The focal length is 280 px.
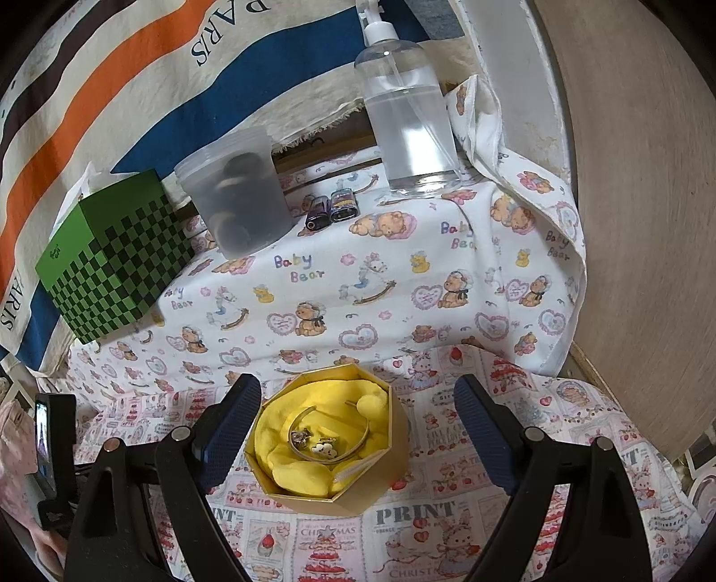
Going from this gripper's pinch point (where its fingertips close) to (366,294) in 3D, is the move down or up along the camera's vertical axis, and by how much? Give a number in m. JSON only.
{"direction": "up", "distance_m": 0.042}

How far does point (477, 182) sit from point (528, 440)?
0.671ft

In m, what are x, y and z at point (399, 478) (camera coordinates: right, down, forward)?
(0.029, 0.125, 0.163)

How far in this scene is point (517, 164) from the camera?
0.20m

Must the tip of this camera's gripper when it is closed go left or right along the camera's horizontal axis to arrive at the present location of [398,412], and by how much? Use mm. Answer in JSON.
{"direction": "right", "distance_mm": 28}

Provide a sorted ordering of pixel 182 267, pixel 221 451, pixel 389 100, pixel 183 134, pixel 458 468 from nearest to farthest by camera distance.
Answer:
pixel 221 451
pixel 458 468
pixel 389 100
pixel 183 134
pixel 182 267

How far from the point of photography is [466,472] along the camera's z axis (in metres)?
0.16

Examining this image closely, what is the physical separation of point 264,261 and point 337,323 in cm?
8.5

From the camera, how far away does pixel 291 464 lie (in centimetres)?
15.1

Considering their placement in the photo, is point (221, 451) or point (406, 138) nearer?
point (221, 451)

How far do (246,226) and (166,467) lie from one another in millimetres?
207

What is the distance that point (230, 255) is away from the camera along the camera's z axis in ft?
0.77

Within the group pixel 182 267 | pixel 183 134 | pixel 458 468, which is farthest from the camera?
pixel 182 267

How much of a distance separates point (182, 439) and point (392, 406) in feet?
0.46

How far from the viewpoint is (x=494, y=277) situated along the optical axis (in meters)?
0.20

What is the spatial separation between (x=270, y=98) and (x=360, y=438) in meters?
0.32

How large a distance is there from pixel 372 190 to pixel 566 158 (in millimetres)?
200

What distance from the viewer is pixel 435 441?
7.49 inches

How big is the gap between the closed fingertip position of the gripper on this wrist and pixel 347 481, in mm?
72

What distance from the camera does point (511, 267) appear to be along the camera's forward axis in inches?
8.76

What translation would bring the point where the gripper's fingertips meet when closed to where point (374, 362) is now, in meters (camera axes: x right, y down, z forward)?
(0.015, 0.025, 0.141)

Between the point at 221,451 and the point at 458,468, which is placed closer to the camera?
the point at 221,451

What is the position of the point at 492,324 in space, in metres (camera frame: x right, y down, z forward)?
(0.121, 0.020, 0.227)

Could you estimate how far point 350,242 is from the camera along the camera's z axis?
205mm

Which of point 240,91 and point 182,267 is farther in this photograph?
point 182,267

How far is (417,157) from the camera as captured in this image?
0.719 feet

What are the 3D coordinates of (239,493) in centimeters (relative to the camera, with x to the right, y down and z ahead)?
(-10.5, 16.9, 18.3)
